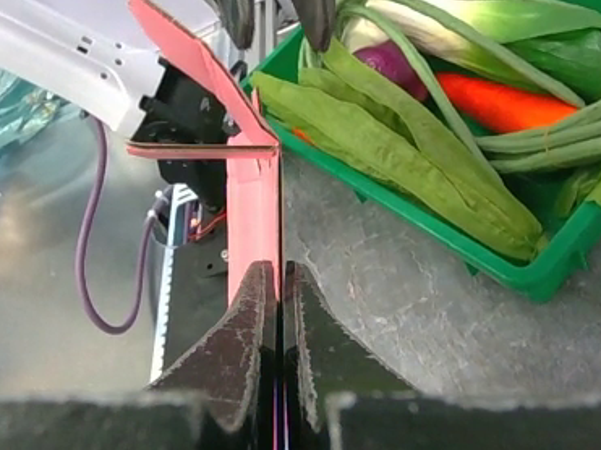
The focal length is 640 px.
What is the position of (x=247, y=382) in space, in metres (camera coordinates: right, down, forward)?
(-0.007, 0.020, 0.080)

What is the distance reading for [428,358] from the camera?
17.81 inches

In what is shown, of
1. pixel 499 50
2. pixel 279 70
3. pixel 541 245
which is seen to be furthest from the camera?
pixel 279 70

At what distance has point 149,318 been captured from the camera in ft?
1.972

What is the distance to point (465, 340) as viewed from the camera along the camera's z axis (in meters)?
0.447

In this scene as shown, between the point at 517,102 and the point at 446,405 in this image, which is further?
the point at 517,102

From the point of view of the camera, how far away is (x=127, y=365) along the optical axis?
22.96 inches

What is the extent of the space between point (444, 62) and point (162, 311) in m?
0.342

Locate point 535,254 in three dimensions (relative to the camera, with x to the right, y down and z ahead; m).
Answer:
(0.154, 0.019, 0.417)

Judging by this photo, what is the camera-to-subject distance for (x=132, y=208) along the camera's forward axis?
2.323ft

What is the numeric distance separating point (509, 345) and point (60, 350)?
435mm

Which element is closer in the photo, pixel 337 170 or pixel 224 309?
pixel 337 170

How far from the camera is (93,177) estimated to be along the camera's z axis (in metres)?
0.781

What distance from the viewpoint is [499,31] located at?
0.478 meters

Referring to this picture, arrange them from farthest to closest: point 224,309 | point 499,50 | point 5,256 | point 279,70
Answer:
point 5,256 > point 279,70 > point 224,309 > point 499,50

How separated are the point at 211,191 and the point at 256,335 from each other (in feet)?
1.683

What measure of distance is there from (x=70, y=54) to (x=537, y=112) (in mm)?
357

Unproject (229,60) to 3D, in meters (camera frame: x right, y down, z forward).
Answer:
(-0.088, -0.202, 0.770)

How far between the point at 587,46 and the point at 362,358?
42.0 centimetres

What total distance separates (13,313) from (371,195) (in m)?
0.453

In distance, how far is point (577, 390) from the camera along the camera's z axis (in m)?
0.395

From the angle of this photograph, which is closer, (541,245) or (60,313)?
(541,245)

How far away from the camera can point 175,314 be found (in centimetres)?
58.6
